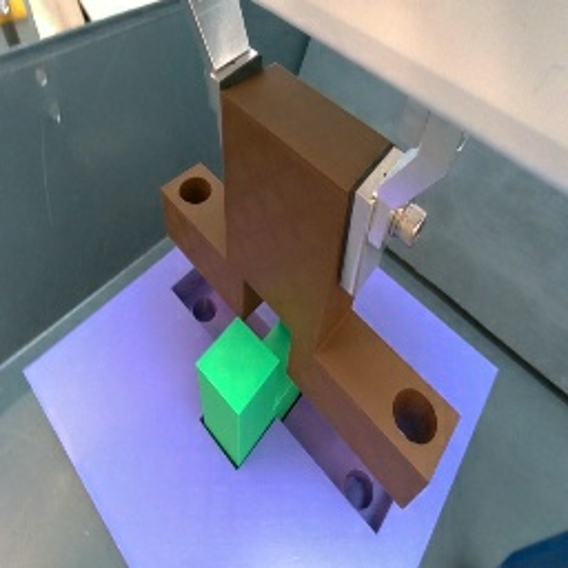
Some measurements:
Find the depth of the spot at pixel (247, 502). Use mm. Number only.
191
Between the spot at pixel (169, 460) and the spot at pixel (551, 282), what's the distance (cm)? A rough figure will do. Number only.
33
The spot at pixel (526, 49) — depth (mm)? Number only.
58
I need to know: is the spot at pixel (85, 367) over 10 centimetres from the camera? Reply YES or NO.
YES
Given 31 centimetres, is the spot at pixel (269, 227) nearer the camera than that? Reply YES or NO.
YES
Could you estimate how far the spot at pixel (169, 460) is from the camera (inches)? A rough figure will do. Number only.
8
